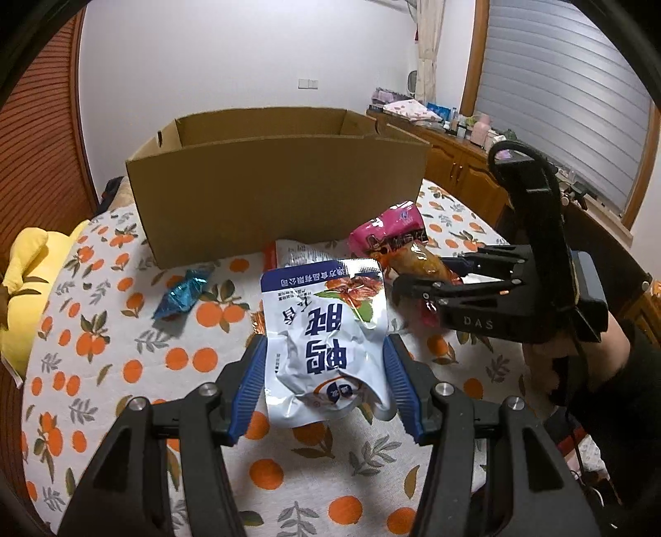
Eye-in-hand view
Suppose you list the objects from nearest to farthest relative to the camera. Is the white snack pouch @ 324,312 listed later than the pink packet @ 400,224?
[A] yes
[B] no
[B] no
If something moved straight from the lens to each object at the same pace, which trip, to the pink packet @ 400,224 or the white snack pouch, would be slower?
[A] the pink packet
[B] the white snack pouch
[A] the pink packet
